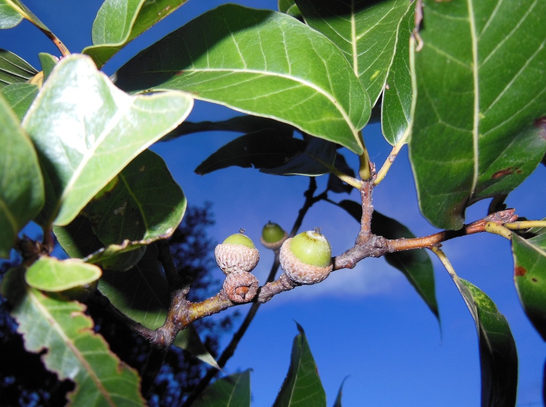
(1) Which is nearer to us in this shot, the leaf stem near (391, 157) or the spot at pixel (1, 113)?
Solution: the spot at pixel (1, 113)
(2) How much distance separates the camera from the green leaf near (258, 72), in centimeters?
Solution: 15.0cm
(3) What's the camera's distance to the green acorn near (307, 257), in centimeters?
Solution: 15.9cm
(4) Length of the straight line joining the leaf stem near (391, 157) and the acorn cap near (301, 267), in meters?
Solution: 0.041m
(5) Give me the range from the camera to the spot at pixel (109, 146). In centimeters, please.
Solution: 11.8cm
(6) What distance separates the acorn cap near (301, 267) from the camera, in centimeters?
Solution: 15.8cm
